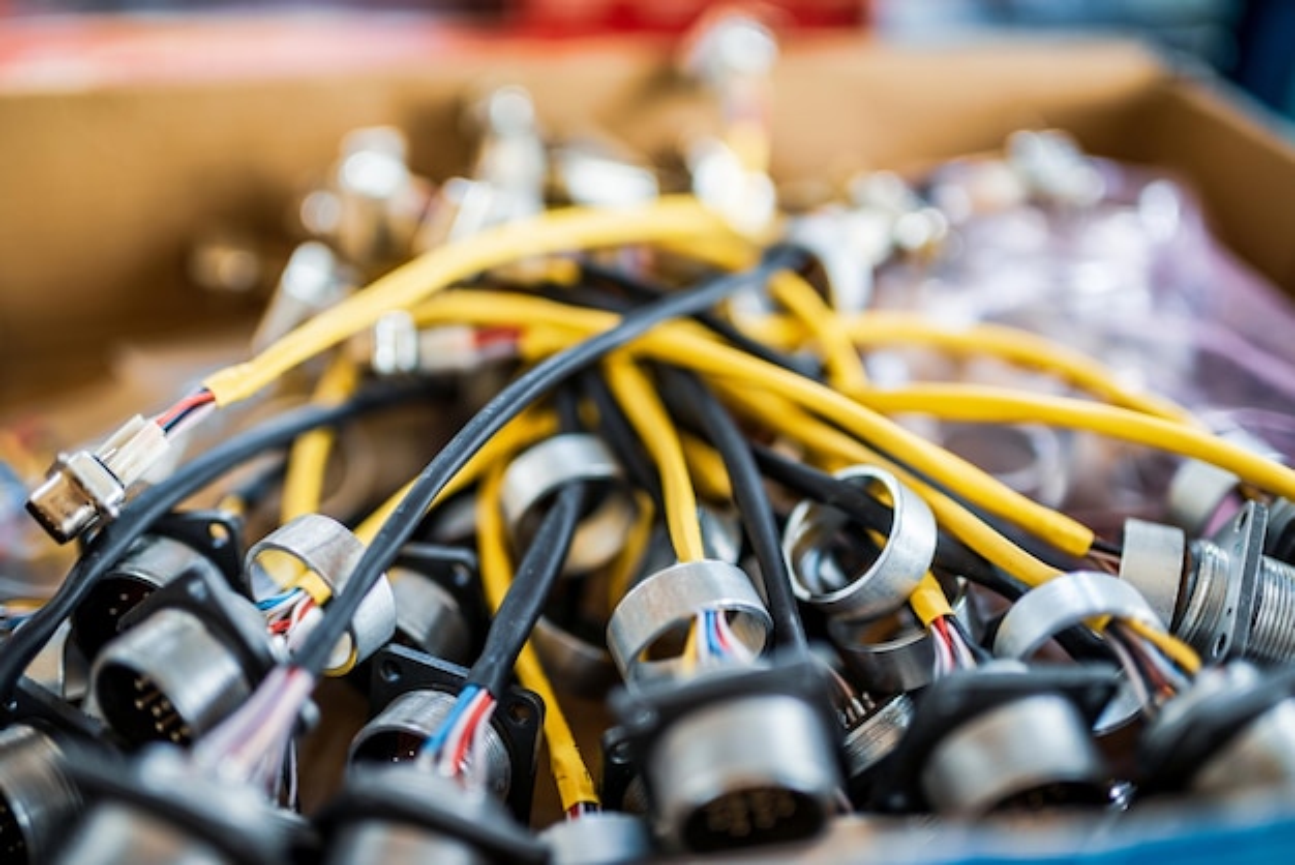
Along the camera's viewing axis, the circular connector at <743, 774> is 246 mm out.
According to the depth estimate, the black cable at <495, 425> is 315 mm from the camera.
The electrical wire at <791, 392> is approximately 5 mm in width.
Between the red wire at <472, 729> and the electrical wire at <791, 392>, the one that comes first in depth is the red wire.
